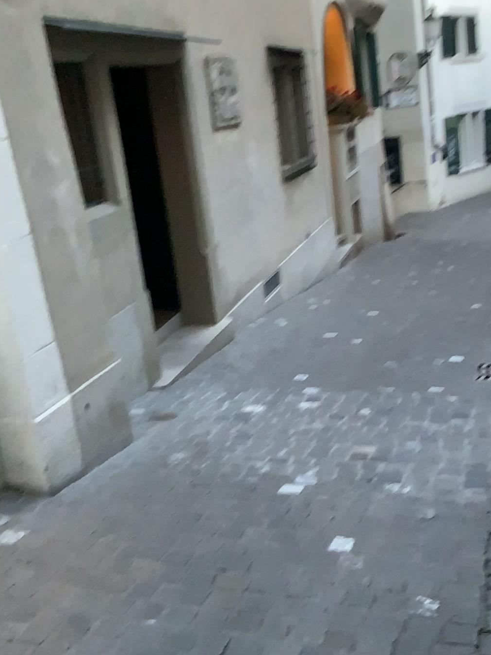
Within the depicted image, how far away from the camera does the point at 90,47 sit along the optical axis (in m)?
4.66

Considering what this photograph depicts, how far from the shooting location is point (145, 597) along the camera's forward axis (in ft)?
8.21

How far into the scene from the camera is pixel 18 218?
319cm

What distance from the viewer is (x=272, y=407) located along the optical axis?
14.8ft

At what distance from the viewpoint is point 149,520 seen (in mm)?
3048

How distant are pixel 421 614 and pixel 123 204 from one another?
337 centimetres

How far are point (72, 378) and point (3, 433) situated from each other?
14.7 inches

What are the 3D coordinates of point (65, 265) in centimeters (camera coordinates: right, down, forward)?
(-81, -28, 349)

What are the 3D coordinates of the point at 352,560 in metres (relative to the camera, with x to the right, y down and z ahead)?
(0.36, 0.79, 2.65)

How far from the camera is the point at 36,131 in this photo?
10.9ft

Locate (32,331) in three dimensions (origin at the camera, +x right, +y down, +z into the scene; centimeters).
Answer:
(-89, 1, 327)

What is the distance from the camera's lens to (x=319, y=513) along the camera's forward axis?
9.95 feet

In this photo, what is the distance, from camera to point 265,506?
3127mm

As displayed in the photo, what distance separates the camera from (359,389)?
4775mm

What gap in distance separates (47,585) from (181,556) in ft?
1.49
